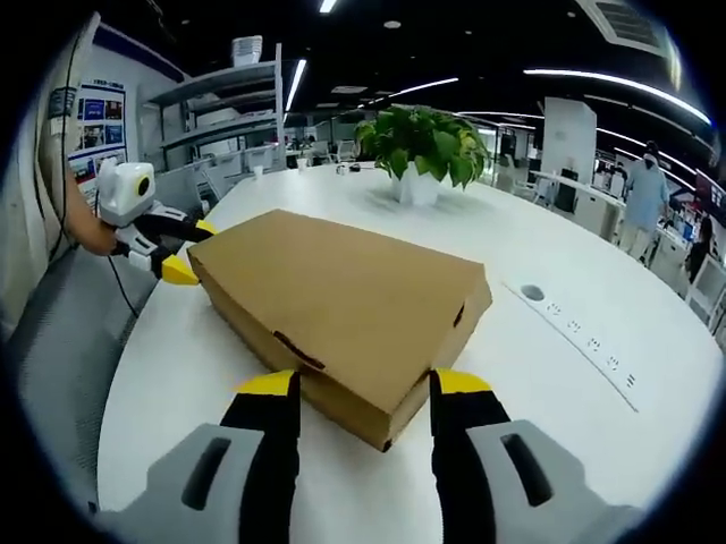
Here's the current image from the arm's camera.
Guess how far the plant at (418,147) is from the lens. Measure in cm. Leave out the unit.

52.9

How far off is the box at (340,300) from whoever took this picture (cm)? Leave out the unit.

14.7

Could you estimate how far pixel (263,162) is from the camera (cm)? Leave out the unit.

204.1

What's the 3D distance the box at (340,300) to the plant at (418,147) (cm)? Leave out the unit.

51.8

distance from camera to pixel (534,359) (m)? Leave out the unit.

0.195

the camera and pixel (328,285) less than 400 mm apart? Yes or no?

yes

